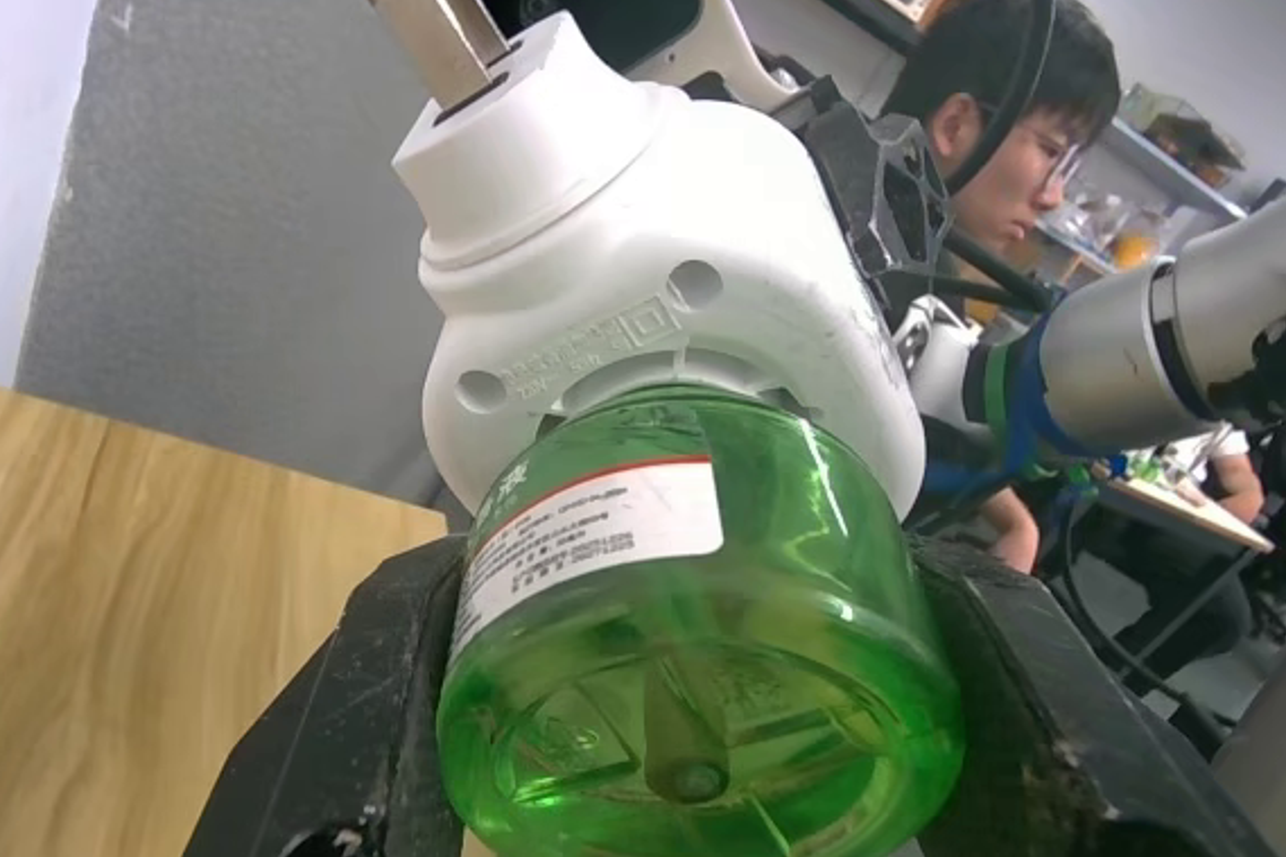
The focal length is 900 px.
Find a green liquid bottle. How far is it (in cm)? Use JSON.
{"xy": [701, 638], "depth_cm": 6.4}
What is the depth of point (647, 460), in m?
0.07
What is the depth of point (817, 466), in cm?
7.6
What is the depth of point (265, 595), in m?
0.45
